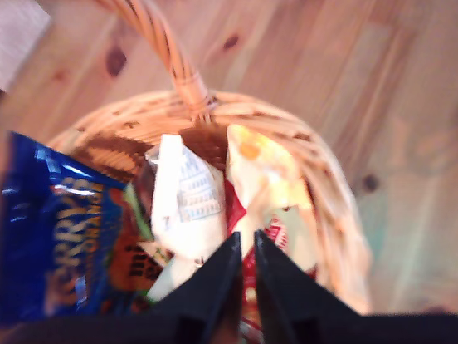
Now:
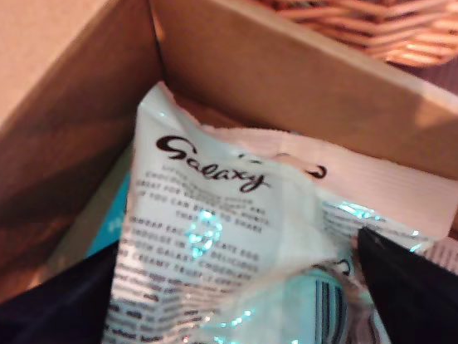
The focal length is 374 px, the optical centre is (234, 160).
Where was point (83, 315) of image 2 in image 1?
on the gripper
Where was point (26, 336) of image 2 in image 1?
on the gripper
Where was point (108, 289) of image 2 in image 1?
on the gripper
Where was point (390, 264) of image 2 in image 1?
on the gripper
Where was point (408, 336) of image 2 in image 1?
on the gripper
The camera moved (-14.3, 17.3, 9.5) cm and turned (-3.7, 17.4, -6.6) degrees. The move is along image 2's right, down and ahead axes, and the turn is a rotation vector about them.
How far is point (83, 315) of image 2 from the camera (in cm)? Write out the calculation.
In image 1: it moves with the camera, so can't triangulate
Depth ≈ 9.5 cm
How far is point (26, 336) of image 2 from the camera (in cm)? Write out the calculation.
In image 1: it moves with the camera, so can't triangulate
Depth ≈ 7.5 cm
